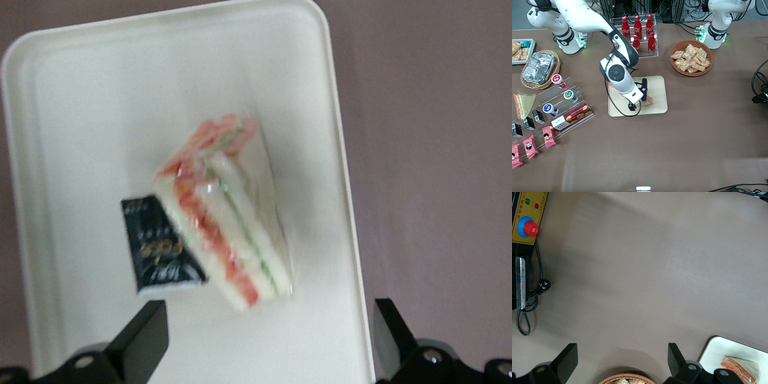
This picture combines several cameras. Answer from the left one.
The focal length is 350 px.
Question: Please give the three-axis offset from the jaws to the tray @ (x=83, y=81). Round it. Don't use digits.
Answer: left by seventeen centimetres / up by twelve centimetres / forward by fifteen centimetres

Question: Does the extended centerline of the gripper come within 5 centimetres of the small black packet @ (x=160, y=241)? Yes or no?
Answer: no

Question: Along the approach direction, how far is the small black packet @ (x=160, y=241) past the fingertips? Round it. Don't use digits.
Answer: ten centimetres

